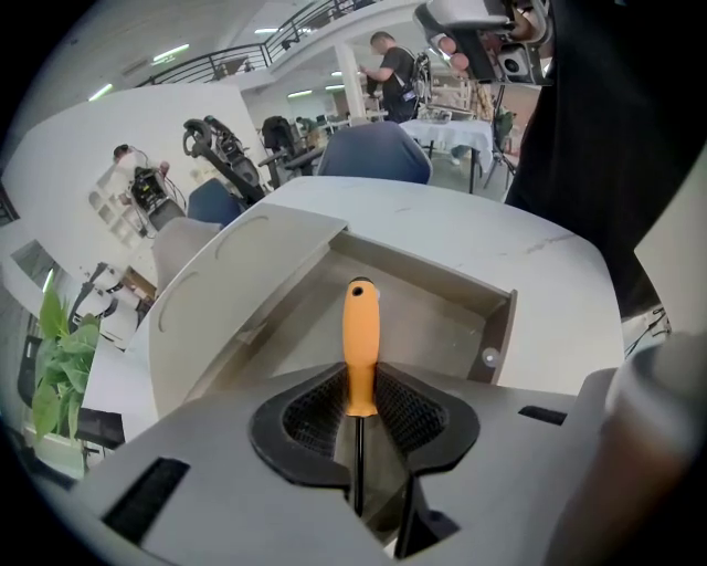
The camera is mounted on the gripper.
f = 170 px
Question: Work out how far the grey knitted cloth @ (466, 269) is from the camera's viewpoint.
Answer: Not visible

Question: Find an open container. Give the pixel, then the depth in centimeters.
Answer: (447, 322), 12.0 centimetres

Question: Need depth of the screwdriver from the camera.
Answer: 10.1 centimetres

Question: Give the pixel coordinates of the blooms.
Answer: Not found

